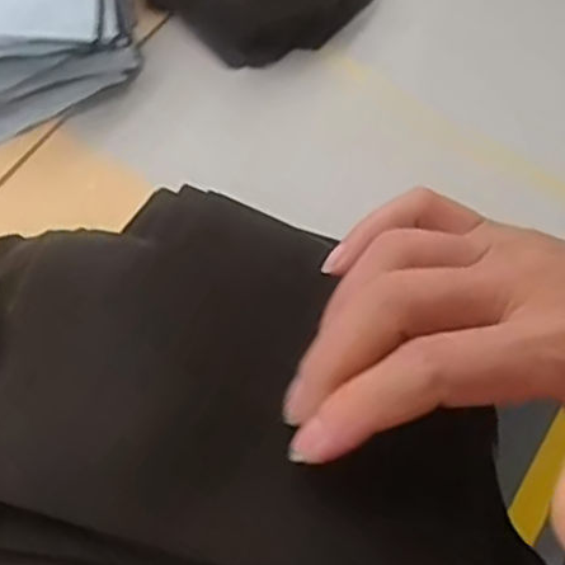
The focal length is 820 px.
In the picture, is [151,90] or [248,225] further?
[151,90]

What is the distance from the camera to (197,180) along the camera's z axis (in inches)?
31.89

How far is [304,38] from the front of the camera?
0.807 meters

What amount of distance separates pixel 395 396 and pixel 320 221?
1.975 feet

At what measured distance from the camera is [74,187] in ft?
2.428

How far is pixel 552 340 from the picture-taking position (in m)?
0.244

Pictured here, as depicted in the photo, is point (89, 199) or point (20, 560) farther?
point (89, 199)

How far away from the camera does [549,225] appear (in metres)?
0.840

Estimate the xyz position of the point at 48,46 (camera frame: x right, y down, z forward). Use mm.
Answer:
(-206, -208, 719)

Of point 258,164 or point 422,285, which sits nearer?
point 422,285

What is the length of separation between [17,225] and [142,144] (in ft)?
0.495

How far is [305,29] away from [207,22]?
0.313ft

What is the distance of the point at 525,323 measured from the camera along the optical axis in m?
0.248

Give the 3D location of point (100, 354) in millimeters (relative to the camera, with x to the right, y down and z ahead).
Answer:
(-59, 24, 267)

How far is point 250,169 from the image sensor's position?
0.819 m

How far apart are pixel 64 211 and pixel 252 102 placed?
215mm

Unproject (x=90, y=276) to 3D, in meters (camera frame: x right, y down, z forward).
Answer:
(-0.067, -0.002, 0.285)

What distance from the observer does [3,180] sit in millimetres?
727

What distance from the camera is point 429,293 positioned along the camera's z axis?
9.92 inches

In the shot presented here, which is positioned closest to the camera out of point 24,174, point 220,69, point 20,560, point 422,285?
point 20,560

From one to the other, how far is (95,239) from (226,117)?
52.7 cm

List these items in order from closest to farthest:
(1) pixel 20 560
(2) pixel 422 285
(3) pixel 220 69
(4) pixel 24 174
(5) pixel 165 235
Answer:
(1) pixel 20 560 < (2) pixel 422 285 < (5) pixel 165 235 < (4) pixel 24 174 < (3) pixel 220 69

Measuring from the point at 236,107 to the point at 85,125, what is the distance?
0.482ft
